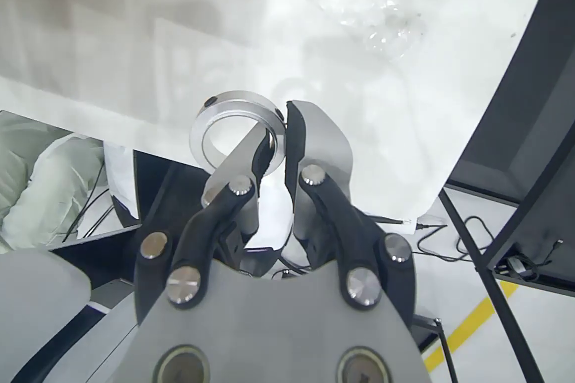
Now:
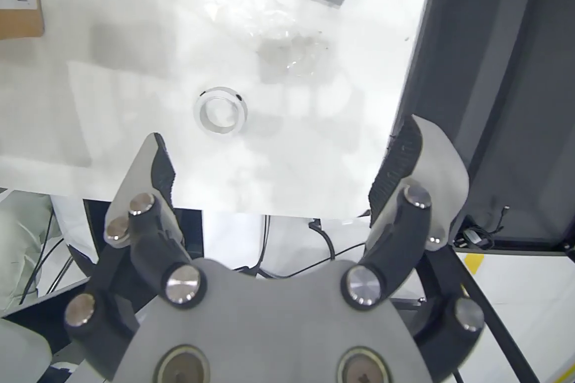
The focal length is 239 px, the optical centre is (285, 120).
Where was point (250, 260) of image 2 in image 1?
[276, 242]
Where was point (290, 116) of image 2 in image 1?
[366, 101]
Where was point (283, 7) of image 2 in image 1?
out of view
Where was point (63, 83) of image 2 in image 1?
[147, 39]
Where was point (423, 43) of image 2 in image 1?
hidden
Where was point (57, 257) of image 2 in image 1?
[98, 205]
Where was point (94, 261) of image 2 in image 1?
[133, 214]
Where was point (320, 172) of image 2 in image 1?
[385, 166]
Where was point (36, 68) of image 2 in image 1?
[122, 21]
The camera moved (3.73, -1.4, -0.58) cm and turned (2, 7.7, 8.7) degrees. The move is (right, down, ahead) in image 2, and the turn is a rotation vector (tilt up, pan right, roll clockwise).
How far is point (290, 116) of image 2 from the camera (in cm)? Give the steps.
In image 1: (366, 101)
Lens distortion: small
Corrected for the turn = (366, 101) rotated by (-2, -7.7, -8.7) degrees = (328, 101)
Parallax in x = 328 − 290 = 38 px
Pixels from centre = 328 − 285 = 43 px
Depth = (focal length × move right − pixels from centre × move ahead) ÷ parallax = (239 × 3.73 − 43 × (-0.58)) ÷ 38 = (891.47 − (-24.94)) ÷ 38 = 916.41 ÷ 38 = 24.1 cm
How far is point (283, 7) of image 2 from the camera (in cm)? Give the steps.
In image 1: out of view, so can't triangulate
Depth ≈ 19.7 cm
